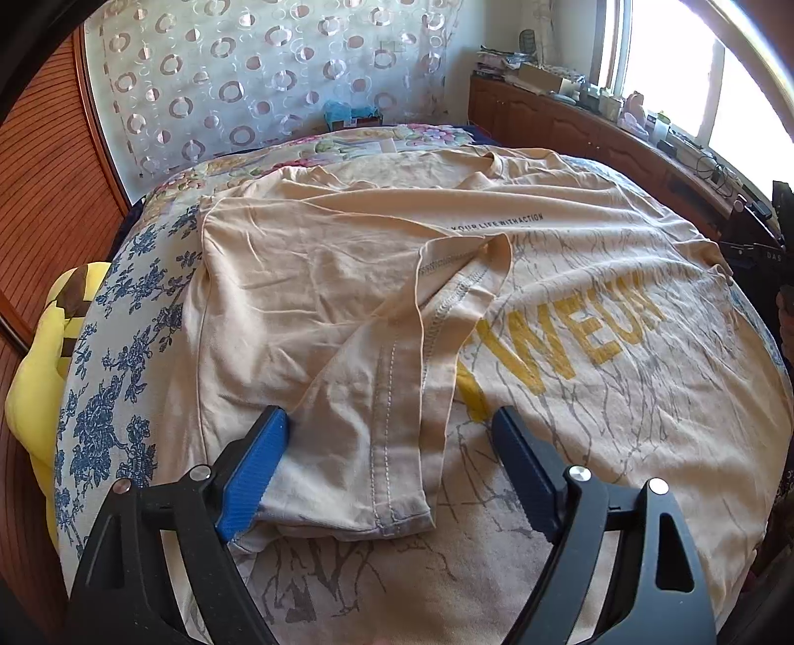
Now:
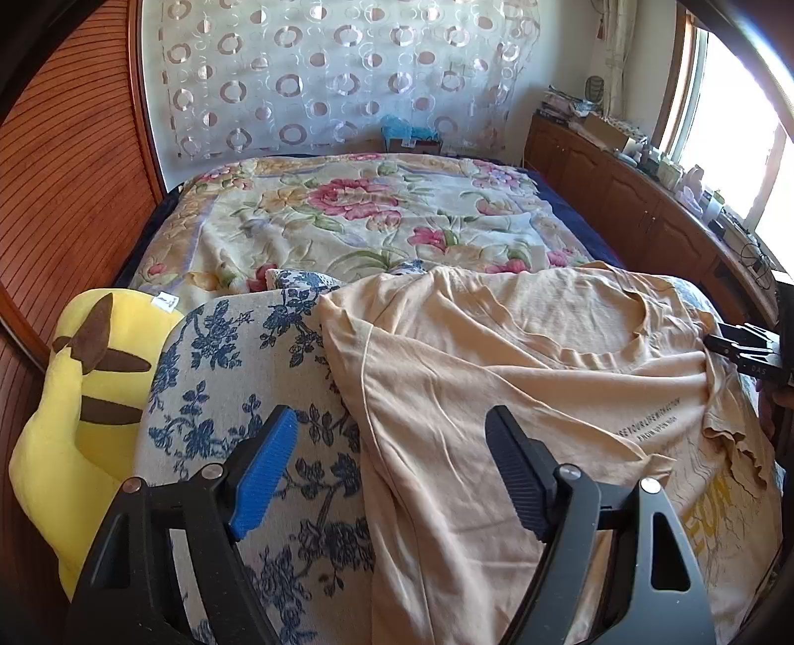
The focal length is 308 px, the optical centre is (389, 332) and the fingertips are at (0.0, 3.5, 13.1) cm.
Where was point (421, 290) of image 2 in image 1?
[270, 180]
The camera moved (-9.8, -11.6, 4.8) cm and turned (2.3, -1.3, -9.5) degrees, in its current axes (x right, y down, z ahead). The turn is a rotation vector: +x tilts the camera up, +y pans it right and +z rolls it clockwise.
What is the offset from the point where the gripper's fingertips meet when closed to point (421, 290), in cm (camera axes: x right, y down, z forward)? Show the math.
Match in image 1: (270, 180)
Lens distortion: too large to triangulate
Depth by eye ≈ 19.3 cm
Right of the camera = (x - centre x) × depth / focal length = (421 - 389) × 19.3 / 308 = 2.0 cm
Down from the camera = (y - centre y) × depth / focal length = (290 - 332) × 19.3 / 308 = -2.6 cm
From the fingertips = (right, down, depth) - fingertips = (2.0, -2.6, 19.3) - (0.0, 3.5, 13.1) = (2.0, -6.1, 6.2) cm
Between the fingers? no
